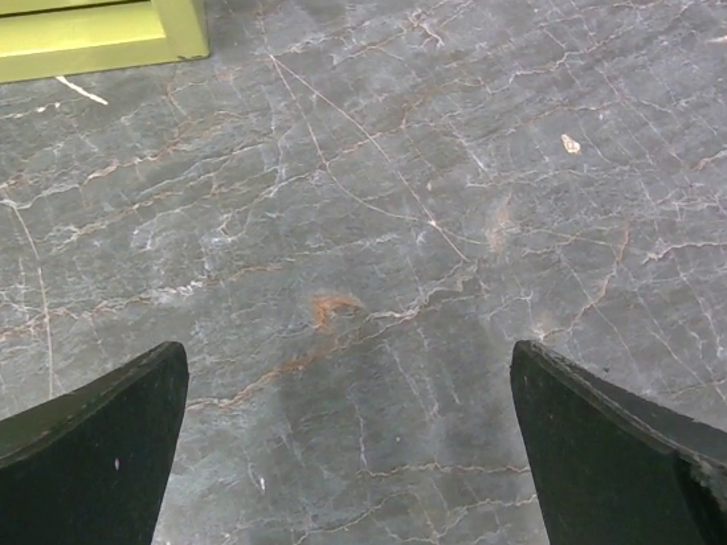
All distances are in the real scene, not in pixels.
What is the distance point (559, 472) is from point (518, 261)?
0.124 metres

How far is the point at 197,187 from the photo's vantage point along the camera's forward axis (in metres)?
0.234

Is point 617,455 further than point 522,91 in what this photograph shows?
No

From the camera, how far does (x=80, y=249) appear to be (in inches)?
8.81

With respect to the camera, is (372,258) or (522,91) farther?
(522,91)

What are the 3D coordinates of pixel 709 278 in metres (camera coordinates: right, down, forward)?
(0.137, 0.002, 0.227)

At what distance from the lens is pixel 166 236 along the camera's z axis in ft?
0.743

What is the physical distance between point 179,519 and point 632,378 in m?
0.170

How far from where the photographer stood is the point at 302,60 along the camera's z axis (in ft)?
0.846

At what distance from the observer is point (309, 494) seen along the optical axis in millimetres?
195

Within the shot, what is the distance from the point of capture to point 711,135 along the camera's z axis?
251mm

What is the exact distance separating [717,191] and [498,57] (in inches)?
4.31

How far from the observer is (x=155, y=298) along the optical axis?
0.218m

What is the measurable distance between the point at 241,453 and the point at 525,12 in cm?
23.1

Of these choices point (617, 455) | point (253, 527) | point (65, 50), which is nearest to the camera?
point (617, 455)

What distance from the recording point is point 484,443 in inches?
7.98

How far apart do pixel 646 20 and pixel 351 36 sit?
0.139 m

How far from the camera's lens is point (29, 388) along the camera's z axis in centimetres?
20.5

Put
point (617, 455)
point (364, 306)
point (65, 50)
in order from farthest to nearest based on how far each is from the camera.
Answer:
point (65, 50) → point (364, 306) → point (617, 455)

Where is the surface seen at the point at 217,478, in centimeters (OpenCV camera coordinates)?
(-5.1, 7.2, 19.6)

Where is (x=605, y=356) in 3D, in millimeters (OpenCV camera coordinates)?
(91, 32, 215)

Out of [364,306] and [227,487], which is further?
[364,306]

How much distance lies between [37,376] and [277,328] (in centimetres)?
8.9
